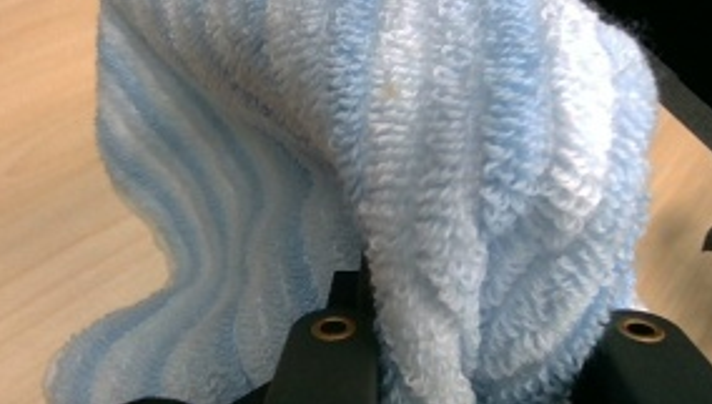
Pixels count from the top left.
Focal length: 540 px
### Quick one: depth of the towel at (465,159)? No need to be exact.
7 cm

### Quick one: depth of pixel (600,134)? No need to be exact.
6 cm

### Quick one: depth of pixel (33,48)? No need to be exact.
32 cm

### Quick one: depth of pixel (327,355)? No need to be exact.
7 cm

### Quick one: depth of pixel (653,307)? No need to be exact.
34 cm

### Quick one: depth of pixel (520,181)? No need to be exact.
6 cm

